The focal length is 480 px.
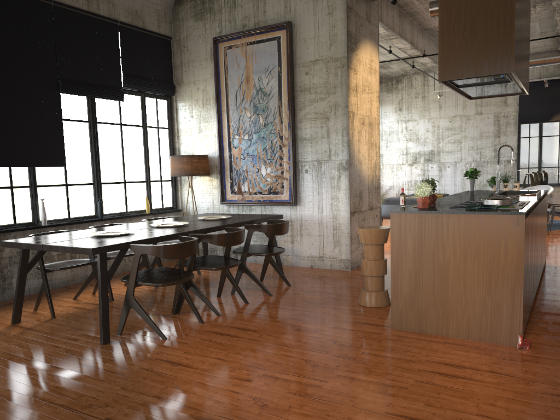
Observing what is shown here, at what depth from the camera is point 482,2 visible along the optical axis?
4.40m

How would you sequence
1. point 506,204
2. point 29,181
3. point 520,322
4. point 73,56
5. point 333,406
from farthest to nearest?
point 73,56 → point 29,181 → point 506,204 → point 520,322 → point 333,406

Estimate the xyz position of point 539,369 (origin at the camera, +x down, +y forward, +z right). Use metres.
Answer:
(1.19, 3.99, 2.14)

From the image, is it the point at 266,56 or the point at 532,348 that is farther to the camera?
the point at 266,56

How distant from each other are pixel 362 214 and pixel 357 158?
0.99 m

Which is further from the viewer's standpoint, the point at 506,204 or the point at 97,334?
the point at 97,334

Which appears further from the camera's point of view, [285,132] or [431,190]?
[285,132]

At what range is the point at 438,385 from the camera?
3762 millimetres

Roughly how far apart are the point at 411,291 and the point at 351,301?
4.54 ft

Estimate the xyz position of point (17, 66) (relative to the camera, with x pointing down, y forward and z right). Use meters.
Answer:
(-2.29, 6.97, -3.78)

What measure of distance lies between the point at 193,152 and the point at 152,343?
17.8ft

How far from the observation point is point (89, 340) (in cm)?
506

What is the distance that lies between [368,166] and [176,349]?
17.3 feet

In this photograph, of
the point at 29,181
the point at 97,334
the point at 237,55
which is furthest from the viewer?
the point at 237,55

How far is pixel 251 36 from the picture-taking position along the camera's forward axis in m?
8.60

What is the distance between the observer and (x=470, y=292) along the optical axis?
4.67 m

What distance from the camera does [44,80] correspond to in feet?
24.0

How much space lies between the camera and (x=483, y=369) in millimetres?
4038

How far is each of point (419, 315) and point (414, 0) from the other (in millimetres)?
8097

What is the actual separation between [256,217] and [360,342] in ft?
10.8

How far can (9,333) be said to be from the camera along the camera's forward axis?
5.39m

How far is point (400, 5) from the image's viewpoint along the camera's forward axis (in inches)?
423

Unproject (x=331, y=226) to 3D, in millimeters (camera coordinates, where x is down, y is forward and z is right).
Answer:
(8, 8265, 881)
